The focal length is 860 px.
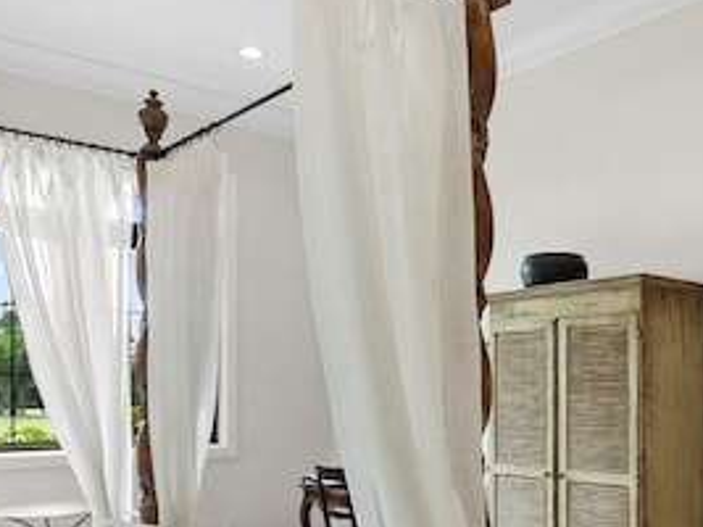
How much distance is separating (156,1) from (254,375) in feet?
7.60

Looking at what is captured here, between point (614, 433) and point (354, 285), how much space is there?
6.90ft

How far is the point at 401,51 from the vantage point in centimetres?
210

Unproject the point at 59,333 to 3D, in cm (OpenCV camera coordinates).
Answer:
(-117, 31, 385)

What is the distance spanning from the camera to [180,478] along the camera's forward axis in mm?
3218

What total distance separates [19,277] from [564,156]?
2694 mm

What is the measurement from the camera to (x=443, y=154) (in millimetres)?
2059

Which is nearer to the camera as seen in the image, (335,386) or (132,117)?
(335,386)

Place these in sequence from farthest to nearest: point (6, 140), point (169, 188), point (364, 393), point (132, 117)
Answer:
point (132, 117)
point (6, 140)
point (169, 188)
point (364, 393)

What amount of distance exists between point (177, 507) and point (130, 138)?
293 cm

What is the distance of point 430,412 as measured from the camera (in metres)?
1.90

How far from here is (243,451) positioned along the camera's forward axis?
568 centimetres

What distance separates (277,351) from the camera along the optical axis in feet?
19.4

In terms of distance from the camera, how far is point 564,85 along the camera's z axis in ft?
15.5

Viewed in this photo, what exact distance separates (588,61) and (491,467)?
2191 mm

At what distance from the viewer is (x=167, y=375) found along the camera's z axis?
326 centimetres

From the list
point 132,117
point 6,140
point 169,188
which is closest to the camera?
point 169,188

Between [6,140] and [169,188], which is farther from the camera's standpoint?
[6,140]

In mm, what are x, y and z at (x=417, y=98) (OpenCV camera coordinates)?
(163, -375, 2071)

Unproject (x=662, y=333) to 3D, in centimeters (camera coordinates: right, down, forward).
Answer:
(134, 29, 357)

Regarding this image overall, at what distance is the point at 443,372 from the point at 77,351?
2.31 metres

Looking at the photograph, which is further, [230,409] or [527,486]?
[230,409]

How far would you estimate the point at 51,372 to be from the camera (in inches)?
150
